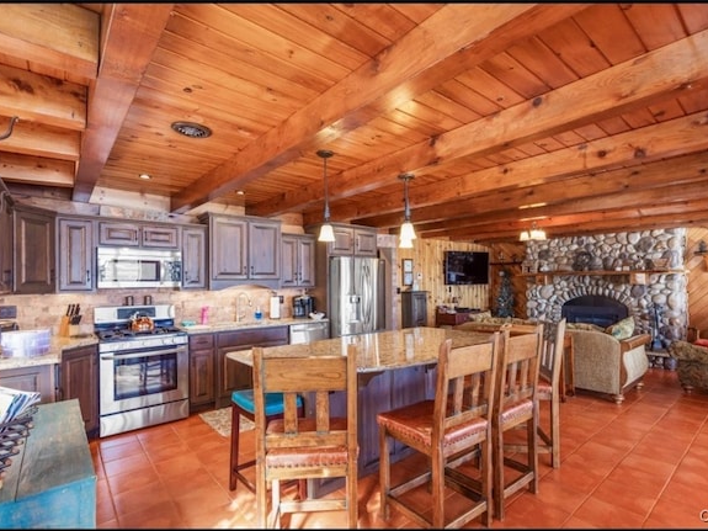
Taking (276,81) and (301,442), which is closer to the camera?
(301,442)

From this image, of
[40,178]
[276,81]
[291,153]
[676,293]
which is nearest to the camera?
[276,81]

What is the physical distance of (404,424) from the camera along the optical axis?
207 cm

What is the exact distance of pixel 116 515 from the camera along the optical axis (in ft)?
2.29

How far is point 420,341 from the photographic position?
2.96 metres

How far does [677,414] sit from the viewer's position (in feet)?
12.8

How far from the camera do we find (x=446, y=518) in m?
1.39

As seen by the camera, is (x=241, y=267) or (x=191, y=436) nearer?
(x=191, y=436)

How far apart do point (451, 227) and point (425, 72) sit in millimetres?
4904

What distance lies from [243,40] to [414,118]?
118 centimetres

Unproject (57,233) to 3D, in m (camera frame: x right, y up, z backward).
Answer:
(-2.74, 0.30, -3.63)

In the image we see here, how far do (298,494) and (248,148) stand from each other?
228cm

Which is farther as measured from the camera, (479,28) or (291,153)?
(291,153)

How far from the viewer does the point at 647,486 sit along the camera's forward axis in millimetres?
2378

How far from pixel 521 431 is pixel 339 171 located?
9.16ft

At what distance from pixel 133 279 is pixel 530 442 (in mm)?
3850

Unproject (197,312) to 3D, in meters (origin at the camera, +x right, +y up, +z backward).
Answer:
(-1.88, -0.56, -4.73)

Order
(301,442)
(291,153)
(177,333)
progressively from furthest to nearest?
(177,333) > (291,153) > (301,442)

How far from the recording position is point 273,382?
5.23ft

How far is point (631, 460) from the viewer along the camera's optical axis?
9.48 feet

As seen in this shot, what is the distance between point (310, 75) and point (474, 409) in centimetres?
186

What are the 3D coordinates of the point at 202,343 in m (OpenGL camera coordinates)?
(-1.61, -0.82, -4.17)

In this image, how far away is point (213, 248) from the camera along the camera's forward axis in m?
4.52
